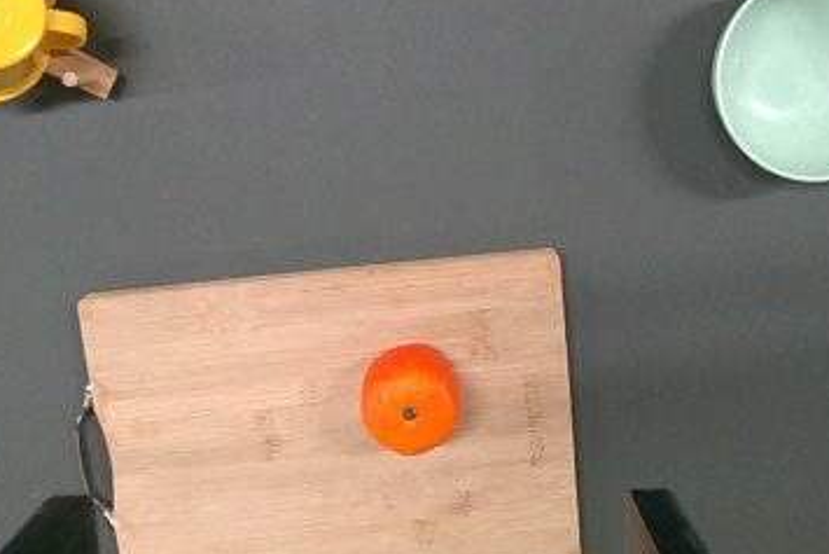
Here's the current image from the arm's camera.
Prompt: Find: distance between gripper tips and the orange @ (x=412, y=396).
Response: Approximately 41.1 centimetres.

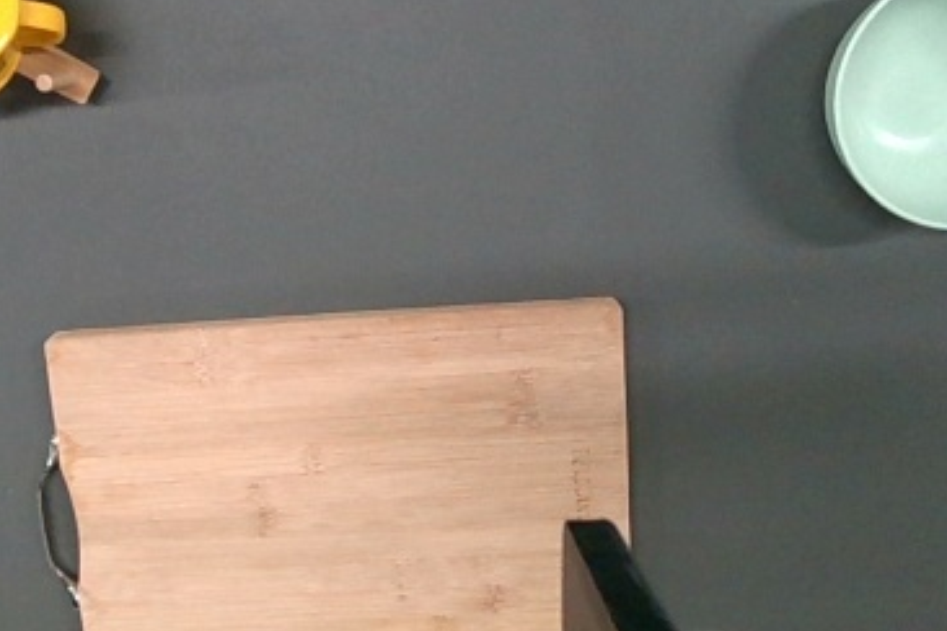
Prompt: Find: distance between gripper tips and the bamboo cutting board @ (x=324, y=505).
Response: Approximately 43.9 centimetres.

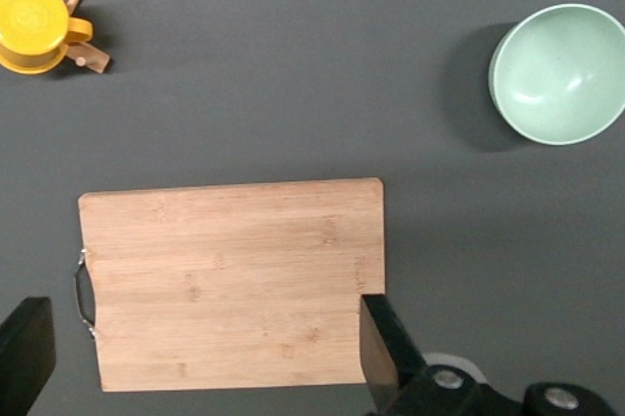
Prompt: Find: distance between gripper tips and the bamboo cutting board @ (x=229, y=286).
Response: Approximately 43.7 centimetres.

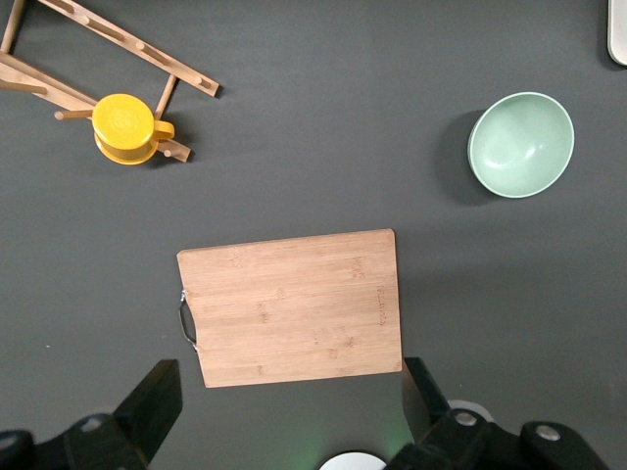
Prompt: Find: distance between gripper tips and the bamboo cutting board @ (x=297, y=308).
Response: Approximately 43.6 centimetres.

